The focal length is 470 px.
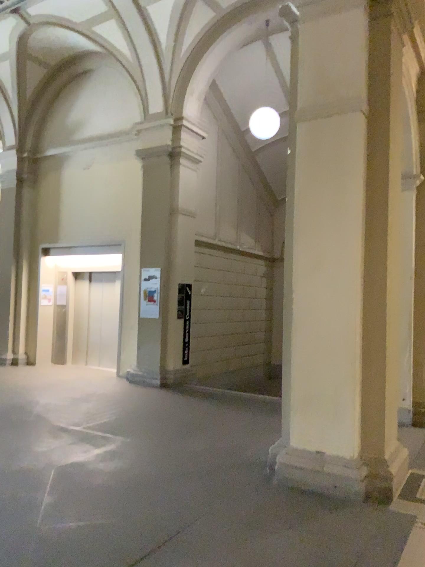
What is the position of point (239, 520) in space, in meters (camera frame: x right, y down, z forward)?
(0.18, 1.64, 3.25)

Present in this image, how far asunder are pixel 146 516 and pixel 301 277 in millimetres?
2226

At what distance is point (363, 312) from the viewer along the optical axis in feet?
12.8

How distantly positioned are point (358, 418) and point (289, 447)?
2.10 ft

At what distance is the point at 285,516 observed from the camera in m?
3.34

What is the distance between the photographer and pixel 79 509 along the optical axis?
3318mm

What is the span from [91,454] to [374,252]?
318cm

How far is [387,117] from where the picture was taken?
164 inches

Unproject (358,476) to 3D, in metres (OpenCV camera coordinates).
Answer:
(1.16, 1.55, 3.76)

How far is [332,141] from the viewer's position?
157 inches

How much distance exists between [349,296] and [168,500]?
2.12 metres

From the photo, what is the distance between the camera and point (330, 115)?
401cm

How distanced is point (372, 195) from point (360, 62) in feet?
3.68

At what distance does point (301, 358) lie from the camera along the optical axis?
4.07 m

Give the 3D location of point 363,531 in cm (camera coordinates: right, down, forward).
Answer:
(100, 166, 314)

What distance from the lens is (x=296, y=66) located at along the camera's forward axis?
14.3 ft

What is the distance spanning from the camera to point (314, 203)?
4055 millimetres
